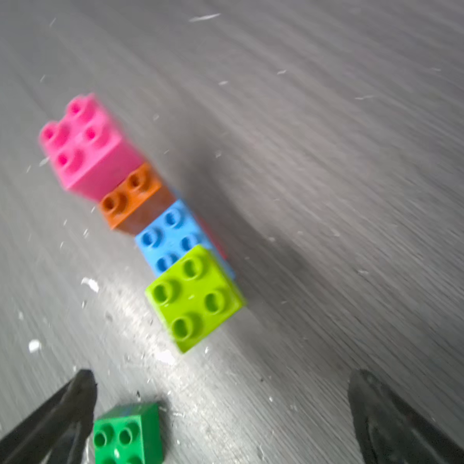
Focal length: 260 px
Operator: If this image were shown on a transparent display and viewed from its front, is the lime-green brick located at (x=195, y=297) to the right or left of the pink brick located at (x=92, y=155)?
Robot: right
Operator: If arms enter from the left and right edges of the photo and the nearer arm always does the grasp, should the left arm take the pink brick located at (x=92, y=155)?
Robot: yes
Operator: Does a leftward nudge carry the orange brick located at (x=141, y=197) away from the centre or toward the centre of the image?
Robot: away from the centre
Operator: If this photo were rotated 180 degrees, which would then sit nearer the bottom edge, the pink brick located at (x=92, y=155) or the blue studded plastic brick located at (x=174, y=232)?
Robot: the pink brick
